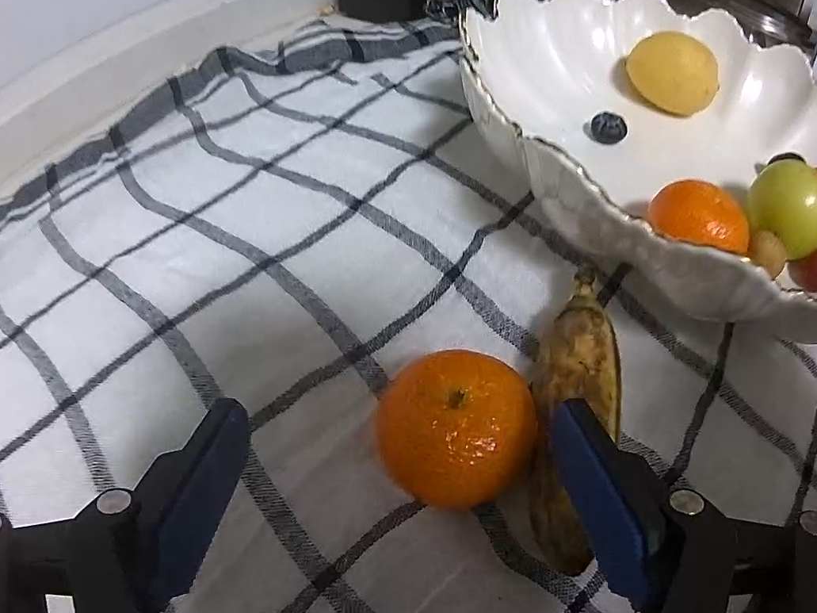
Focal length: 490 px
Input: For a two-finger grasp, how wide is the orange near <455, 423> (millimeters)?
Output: About 45 mm.
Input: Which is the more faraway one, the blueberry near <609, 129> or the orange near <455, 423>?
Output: The blueberry.
